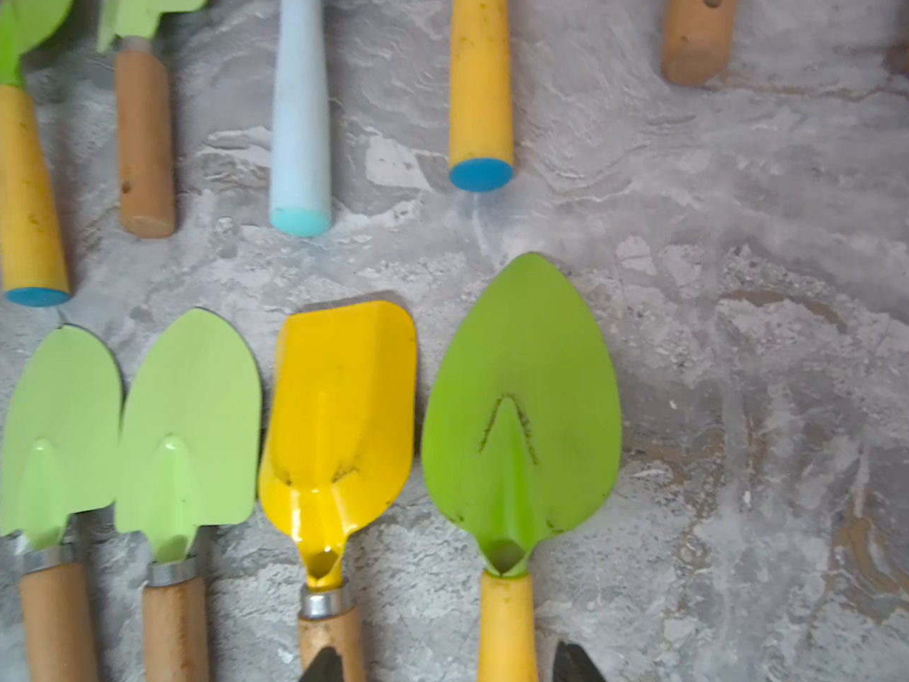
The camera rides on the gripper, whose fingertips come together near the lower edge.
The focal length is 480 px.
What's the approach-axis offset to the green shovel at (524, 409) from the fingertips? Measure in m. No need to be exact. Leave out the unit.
0.08
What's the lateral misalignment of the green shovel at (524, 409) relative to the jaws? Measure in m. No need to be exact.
right 0.02
